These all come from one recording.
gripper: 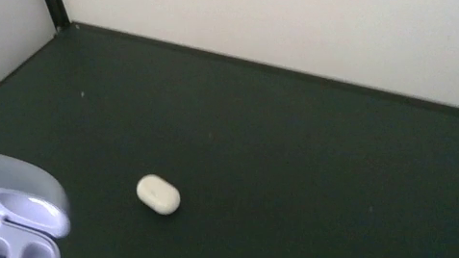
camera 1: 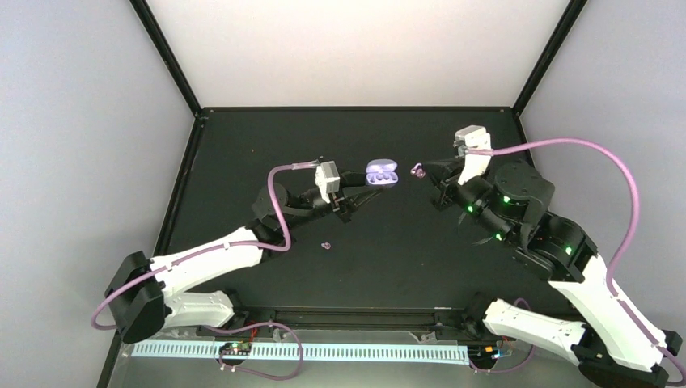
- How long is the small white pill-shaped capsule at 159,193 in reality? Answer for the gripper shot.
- 6.5 cm
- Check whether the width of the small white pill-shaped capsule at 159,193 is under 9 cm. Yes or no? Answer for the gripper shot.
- yes
